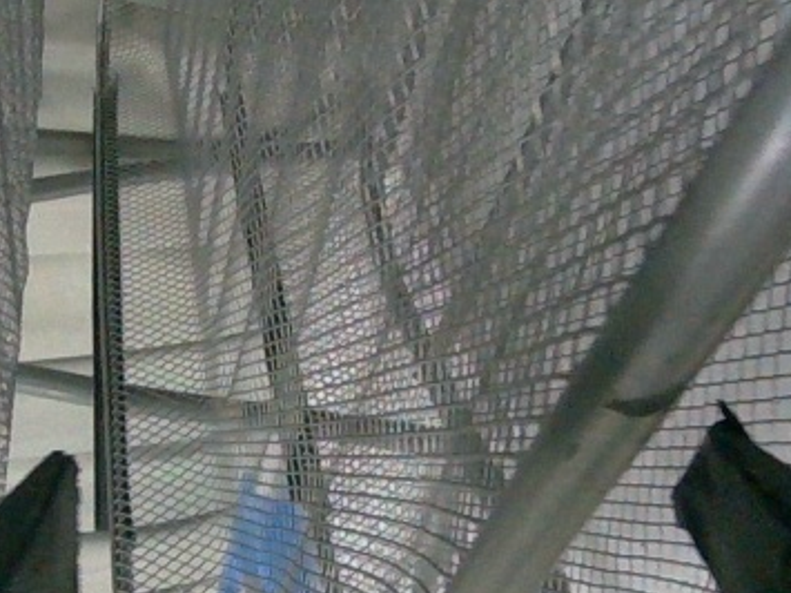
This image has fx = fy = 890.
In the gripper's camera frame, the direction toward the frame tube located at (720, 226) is up.
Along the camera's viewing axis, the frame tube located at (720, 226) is 2.7 inches out.
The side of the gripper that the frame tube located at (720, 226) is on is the right.
